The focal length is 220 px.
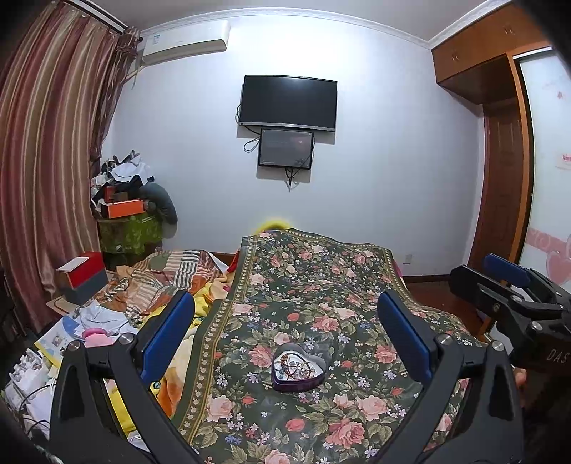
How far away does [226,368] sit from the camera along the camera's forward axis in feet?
1.117

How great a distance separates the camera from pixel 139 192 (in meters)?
1.348

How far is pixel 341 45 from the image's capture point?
4.556 feet

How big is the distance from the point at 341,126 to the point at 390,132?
1.480ft

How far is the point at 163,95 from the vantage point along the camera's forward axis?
147.8 centimetres

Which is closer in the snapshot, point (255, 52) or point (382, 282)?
point (382, 282)

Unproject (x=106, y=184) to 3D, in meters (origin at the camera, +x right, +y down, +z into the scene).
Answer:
(-1.426, -0.363, 1.273)

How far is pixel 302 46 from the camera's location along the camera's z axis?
1400mm

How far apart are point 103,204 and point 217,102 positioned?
120.7cm

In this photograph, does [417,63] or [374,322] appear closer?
[374,322]

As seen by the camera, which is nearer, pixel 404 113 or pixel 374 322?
pixel 374 322

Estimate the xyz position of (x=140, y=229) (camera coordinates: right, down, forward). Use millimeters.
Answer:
(-1095, -4, 1376)

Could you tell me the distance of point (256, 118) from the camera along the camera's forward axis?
1.514 meters

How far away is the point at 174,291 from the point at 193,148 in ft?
4.104

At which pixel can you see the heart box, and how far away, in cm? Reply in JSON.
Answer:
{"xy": [298, 367], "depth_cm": 33.9}

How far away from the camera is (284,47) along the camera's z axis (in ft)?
4.598

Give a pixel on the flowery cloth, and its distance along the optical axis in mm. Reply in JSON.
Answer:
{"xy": [321, 285], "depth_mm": 745}

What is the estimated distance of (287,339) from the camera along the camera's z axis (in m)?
0.435

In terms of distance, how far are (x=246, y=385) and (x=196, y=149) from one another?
68.81 inches
